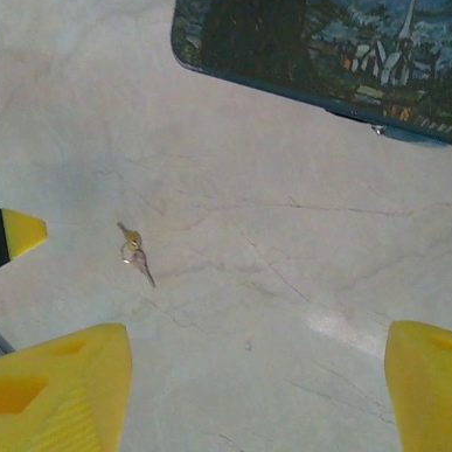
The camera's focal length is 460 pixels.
Prompt: Robot, how far forward along the gripper's pointing direction is the key near <134, 251> from your fingertips? Use centimetres. Just the number.
Response: 21

Prompt: The key near <134, 251> right of the gripper?
Response: No

